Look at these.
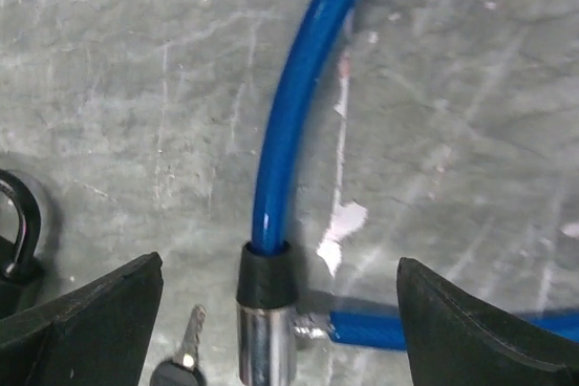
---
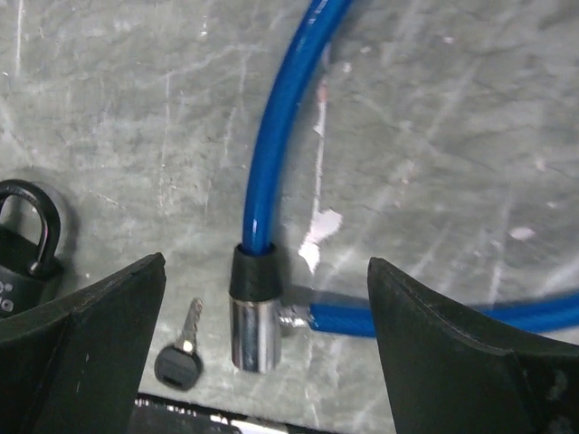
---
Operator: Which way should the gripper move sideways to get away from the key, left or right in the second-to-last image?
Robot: right
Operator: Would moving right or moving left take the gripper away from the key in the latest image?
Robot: right
